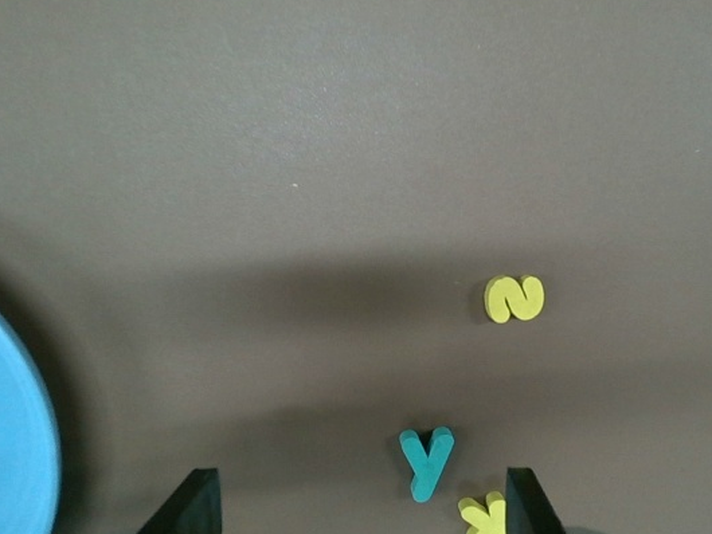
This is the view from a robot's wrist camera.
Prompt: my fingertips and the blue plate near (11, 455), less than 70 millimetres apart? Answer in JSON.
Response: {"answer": false}

